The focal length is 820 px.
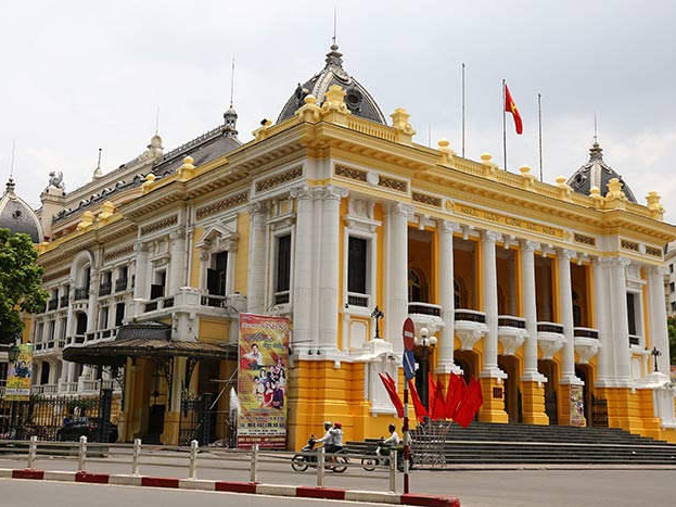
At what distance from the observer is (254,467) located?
1546cm

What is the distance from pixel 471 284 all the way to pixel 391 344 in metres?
11.0

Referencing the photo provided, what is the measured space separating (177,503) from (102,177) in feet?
162

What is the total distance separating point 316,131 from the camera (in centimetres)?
2876

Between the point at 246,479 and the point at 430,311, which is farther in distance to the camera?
the point at 430,311

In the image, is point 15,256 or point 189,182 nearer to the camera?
point 15,256

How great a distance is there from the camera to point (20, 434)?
1081 inches

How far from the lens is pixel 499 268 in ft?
130

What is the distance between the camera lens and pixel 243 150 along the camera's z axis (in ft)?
104

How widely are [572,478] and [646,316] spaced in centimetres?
2189

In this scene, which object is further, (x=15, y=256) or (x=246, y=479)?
(x=15, y=256)

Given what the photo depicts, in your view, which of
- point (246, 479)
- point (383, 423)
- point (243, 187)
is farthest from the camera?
point (243, 187)

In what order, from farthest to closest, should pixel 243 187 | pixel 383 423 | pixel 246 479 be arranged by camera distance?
pixel 243 187, pixel 383 423, pixel 246 479

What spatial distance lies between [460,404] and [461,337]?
790cm

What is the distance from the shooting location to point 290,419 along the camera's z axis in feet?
91.6

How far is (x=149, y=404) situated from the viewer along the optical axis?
111 ft

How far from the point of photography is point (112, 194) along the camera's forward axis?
52.9 meters

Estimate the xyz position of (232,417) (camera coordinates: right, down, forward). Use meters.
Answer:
(-3.52, 5.48, 27.27)

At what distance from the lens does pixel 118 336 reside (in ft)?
101

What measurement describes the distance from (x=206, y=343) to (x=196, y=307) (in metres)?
1.45

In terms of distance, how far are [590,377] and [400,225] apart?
1412cm

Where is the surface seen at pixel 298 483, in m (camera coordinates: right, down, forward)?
(-0.78, 4.57, 16.21)

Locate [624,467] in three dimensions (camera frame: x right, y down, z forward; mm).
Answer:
(9726, 7260, 27927)
